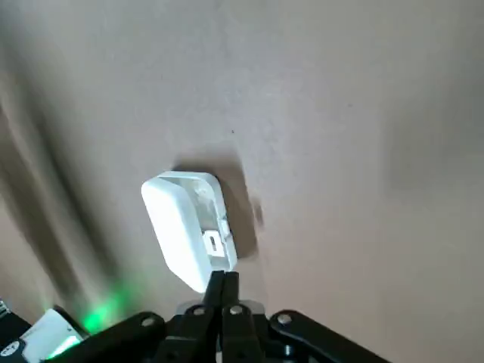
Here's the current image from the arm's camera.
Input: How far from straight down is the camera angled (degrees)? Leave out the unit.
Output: 41
